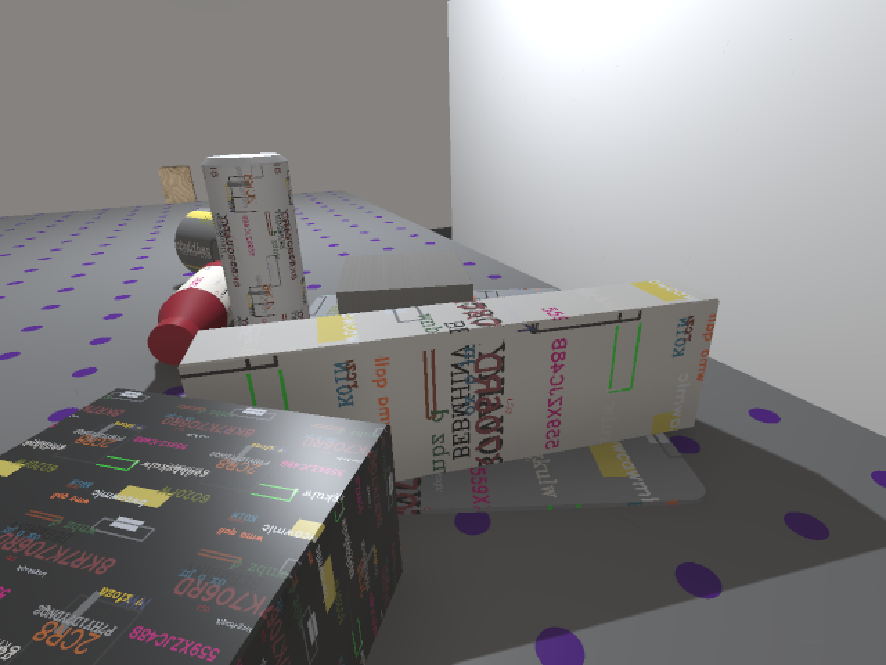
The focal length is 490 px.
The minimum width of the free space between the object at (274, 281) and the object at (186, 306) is 10 mm.
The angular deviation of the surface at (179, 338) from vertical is 0°.
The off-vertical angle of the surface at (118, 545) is 90°.
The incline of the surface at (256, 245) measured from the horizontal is 90°.
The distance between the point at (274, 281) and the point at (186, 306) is 69 mm.
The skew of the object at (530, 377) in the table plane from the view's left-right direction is 14°.
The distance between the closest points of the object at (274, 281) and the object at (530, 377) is 119 mm.
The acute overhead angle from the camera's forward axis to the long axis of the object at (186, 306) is 8°.
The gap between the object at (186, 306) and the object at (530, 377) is 119 mm.
